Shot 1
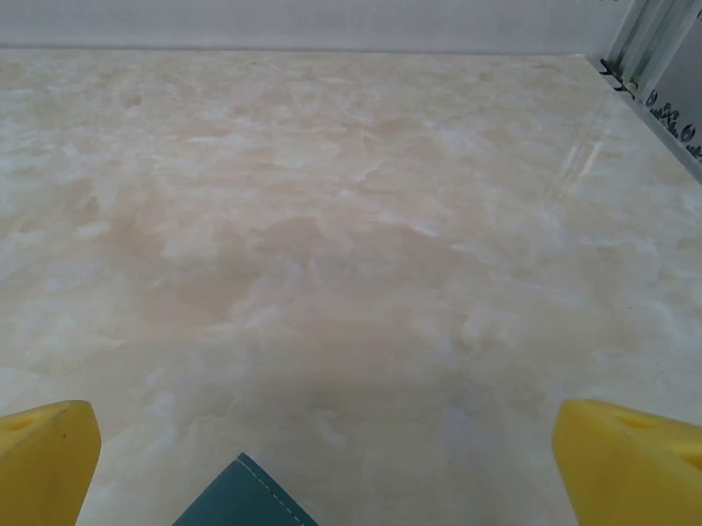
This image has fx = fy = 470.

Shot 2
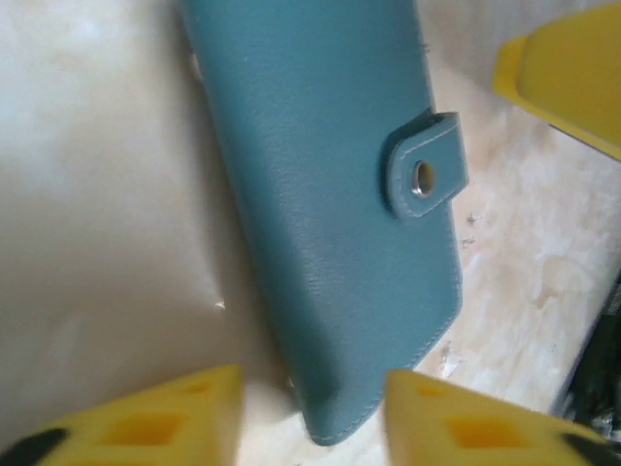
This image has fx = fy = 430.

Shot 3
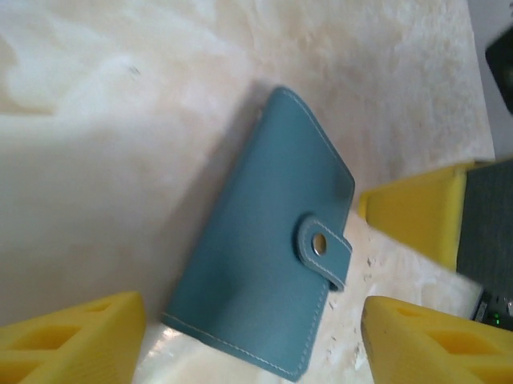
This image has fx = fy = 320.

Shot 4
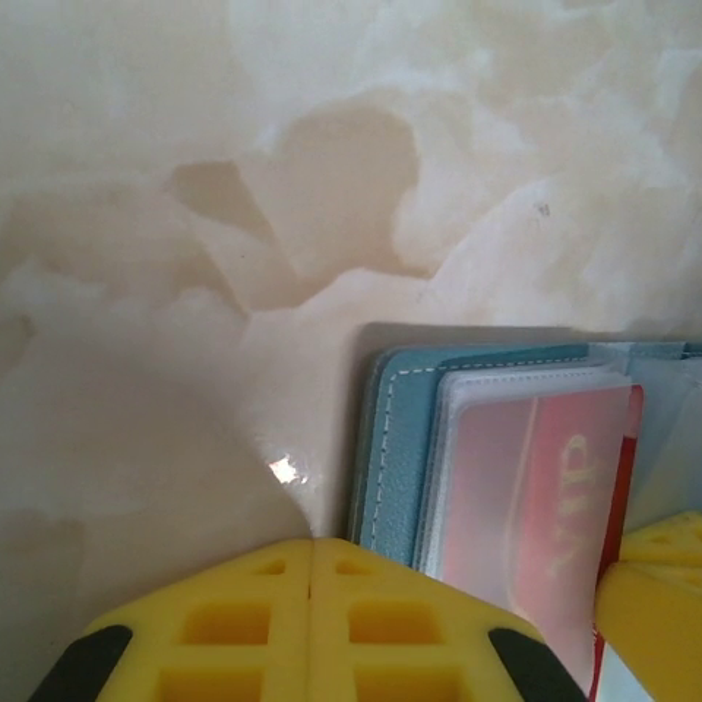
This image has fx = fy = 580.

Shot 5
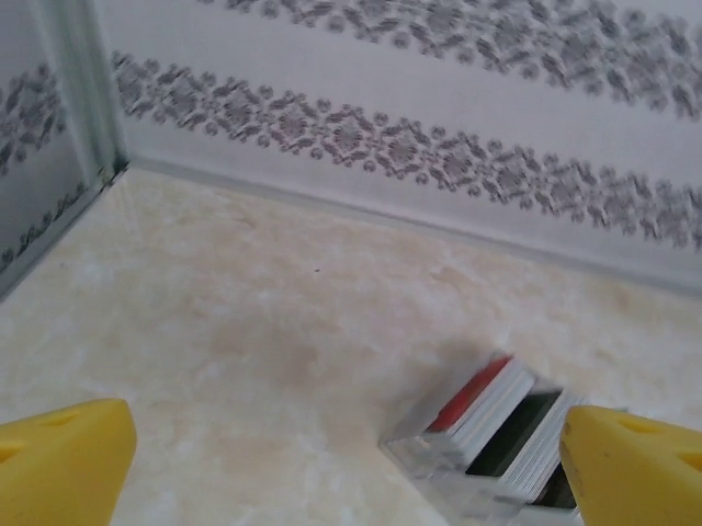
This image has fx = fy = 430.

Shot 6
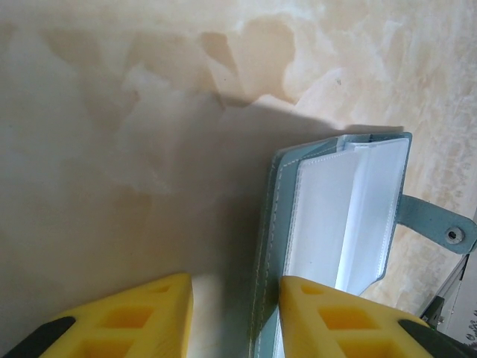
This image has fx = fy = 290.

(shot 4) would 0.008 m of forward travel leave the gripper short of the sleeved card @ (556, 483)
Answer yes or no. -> Yes
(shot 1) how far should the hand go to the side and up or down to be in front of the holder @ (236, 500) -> 0.028 m to the left, 0.060 m down
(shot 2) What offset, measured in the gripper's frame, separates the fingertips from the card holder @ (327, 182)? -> 0.003 m to the right, 0.041 m up, 0.018 m forward
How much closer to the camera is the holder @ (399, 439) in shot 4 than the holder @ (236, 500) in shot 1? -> 0.053 m
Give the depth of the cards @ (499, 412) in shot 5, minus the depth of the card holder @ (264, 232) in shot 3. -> 0.156 m
